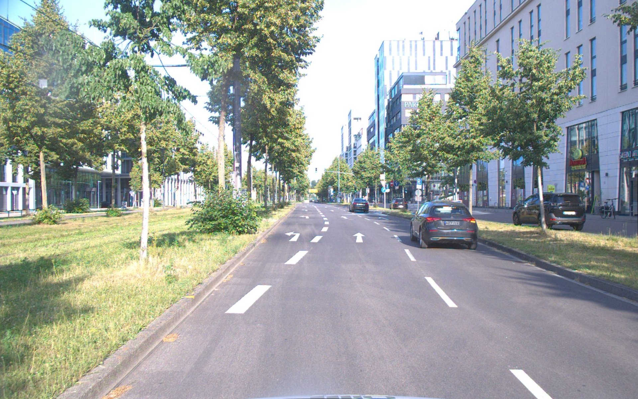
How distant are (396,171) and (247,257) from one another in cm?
3841

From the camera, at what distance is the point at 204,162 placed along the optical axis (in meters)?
67.5

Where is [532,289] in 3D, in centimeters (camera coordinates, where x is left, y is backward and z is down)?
(-372, -958, 159)

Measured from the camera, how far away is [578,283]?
10303 millimetres

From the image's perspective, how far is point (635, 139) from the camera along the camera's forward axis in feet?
118

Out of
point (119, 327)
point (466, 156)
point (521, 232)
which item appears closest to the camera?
point (119, 327)

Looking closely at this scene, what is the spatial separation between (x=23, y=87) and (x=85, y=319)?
24.5 metres

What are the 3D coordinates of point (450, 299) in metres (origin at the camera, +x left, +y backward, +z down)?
(-2.00, -8.49, 1.55)

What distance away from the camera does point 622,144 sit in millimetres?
37740

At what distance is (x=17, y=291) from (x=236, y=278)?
12.3 feet

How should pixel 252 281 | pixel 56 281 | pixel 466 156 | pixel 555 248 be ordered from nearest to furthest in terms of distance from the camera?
pixel 56 281, pixel 252 281, pixel 555 248, pixel 466 156

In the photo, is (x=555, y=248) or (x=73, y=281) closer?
(x=73, y=281)

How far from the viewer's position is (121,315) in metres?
6.06

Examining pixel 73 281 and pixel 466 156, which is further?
pixel 466 156

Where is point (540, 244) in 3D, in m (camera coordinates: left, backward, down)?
(-6.39, -15.89, 1.36)

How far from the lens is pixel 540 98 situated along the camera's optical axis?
1906 centimetres

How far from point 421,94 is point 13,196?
56.4m

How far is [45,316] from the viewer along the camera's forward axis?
610 cm

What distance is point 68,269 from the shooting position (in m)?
10.7

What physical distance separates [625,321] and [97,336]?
643 cm

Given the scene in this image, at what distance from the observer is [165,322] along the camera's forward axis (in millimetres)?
5929

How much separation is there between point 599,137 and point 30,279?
4076cm

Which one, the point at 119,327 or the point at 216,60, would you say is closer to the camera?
the point at 119,327
